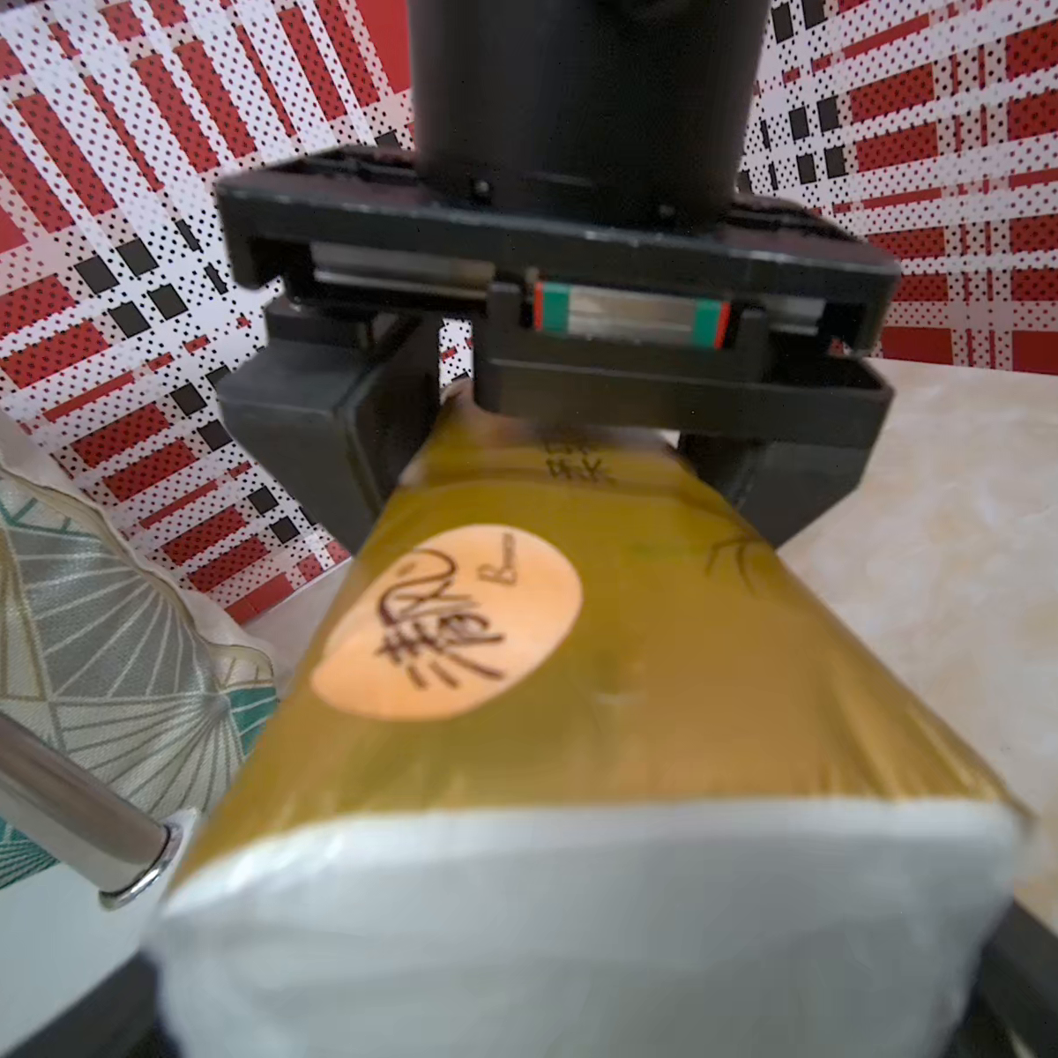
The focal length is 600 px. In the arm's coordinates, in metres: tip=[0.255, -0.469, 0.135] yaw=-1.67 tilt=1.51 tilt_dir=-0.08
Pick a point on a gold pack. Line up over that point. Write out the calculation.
Gold pack: pixel (596, 642)
Going straight down, the gripper lands at: (600, 859)
Error right in the image ≈ 0.016 m
Error up in the image ≈ -0.009 m (as if seen from straight overhead; perspective puts the point's pixel above the landing spot)
Image right, in the arm's axes = (cos(yaw), sin(yaw)) = (cos(-1.67), sin(-1.67)) = (-0.099, -0.995)
Image up, in the arm's axes = (-sin(yaw), cos(yaw)) = (0.995, -0.099)
Move = error right · image right + error up · image up = 0.016 · (-0.099, -0.995) + (-0.009) · (0.995, -0.099) = (-0.011, -0.015) m
New position = tip + move = (0.255, -0.469) + (-0.011, -0.015) = (0.244, -0.484) m
Length of the move = √((-0.011)² + (-0.015)²) = 0.019 m
Lined up to begin with (within 0.02 m)? 0.019 < 0.02, so yes
